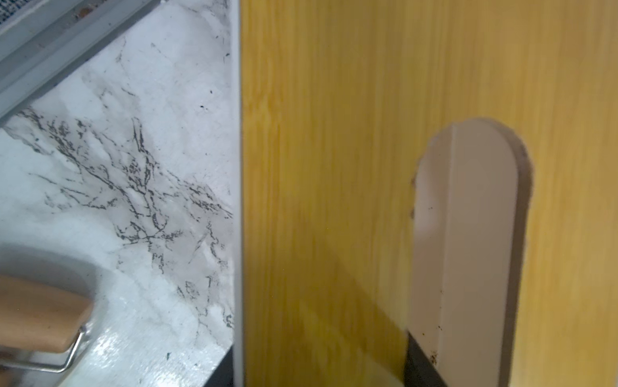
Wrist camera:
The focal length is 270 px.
**Question:** Need the farther of the point at (546, 271) and the point at (145, 193) from the camera.
**Answer:** the point at (145, 193)

**Question:** How far away from the viewer does the point at (586, 166) sit?
**Answer:** It's roughly 72 mm from the lens.

**Question:** I want to know how far the point at (564, 318) is from the point at (586, 166).
**Answer:** It comes to 43 mm.

